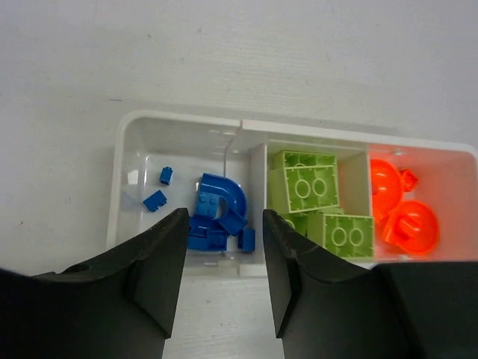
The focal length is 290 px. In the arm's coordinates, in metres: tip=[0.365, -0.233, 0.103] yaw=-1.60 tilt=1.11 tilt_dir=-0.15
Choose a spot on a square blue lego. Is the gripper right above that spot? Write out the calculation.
Square blue lego: pixel (208, 202)
Going straight down, the gripper lands at: (208, 225)
Error right in the image ≈ -0.002 m
Error up in the image ≈ 0.017 m
Image right, in the arm's axes = (cos(yaw), sin(yaw)) = (cos(-1.60), sin(-1.60)) = (-0.029, -1.000)
Image up, in the arm's axes = (-sin(yaw), cos(yaw)) = (1.000, -0.029)
Move = error right × image right + error up × image up = -0.002 × (-0.029, -1.000) + 0.017 × (1.000, -0.029) = (0.017, 0.002) m
New position = tip + move = (0.365, -0.233) + (0.017, 0.002) = (0.382, -0.231) m
Length of the move = √(0.017² + 0.002²) = 0.017 m
Lined up (within 0.02 m)? 0.017 < 0.02, so yes
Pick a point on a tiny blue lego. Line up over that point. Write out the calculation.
Tiny blue lego: pixel (157, 200)
Going straight down, the gripper lands at: (208, 225)
Error right in the image ≈ -0.040 m
Error up in the image ≈ 0.019 m
Image right, in the arm's axes = (cos(yaw), sin(yaw)) = (cos(-1.60), sin(-1.60)) = (-0.029, -1.000)
Image up, in the arm's axes = (-sin(yaw), cos(yaw)) = (1.000, -0.029)
Move = error right × image right + error up × image up = -0.040 × (-0.029, -1.000) + 0.019 × (1.000, -0.029) = (0.020, 0.039) m
New position = tip + move = (0.365, -0.233) + (0.020, 0.039) = (0.385, -0.194) m
Length of the move = √(0.020² + 0.039²) = 0.044 m
Lined up to begin with (within 0.02 m)? 0.044 ≥ 0.02, so no
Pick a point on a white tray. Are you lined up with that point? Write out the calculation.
White tray: pixel (233, 149)
Going straight down, the gripper lands at: (208, 225)
Error right in the image ≈ 0.016 m
Error up in the image ≈ 0.059 m
Image right, in the arm's axes = (cos(yaw), sin(yaw)) = (cos(-1.60), sin(-1.60)) = (-0.029, -1.000)
Image up, in the arm's axes = (-sin(yaw), cos(yaw)) = (1.000, -0.029)
Move = error right × image right + error up × image up = 0.016 × (-0.029, -1.000) + 0.059 × (1.000, -0.029) = (0.059, -0.018) m
New position = tip + move = (0.365, -0.233) + (0.059, -0.018) = (0.424, -0.251) m
Length of the move = √(0.059² + (-0.018)²) = 0.062 m
Lined up (within 0.02 m)? 0.062 ≥ 0.02, so no
